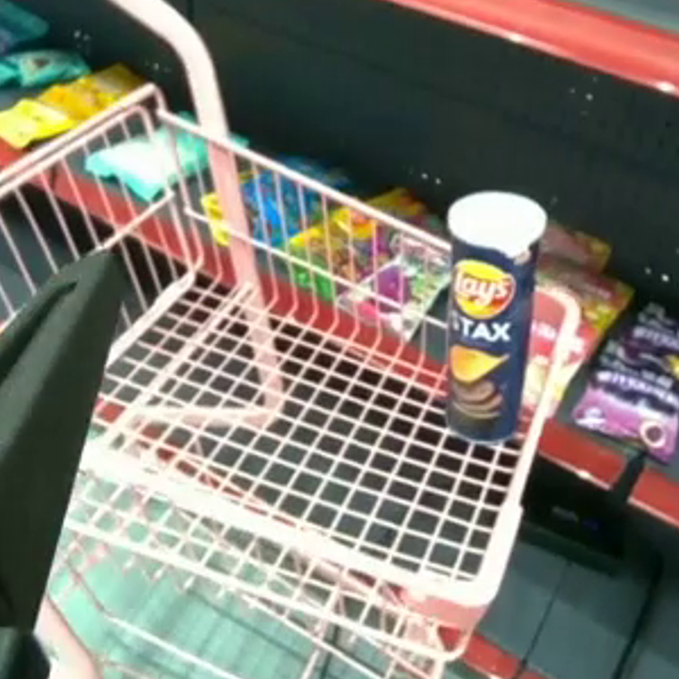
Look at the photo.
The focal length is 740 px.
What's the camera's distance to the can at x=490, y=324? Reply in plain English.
The range from the camera to the can at x=490, y=324 is 21.6 in.
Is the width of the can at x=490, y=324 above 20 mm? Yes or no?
Yes
